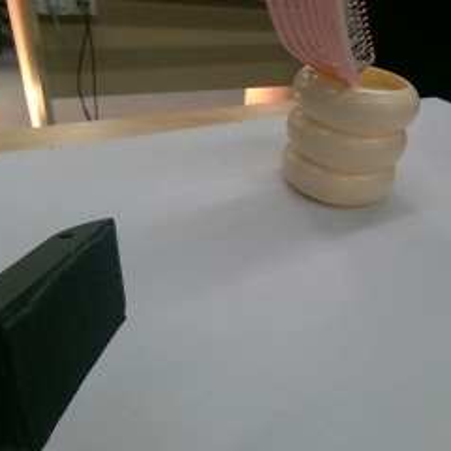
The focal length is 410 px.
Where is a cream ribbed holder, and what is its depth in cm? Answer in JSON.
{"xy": [350, 119], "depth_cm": 30.0}
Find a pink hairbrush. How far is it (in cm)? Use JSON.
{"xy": [320, 25], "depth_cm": 26.6}
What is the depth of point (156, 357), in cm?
20.5
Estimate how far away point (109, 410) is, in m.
0.18
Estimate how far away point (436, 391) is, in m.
0.21
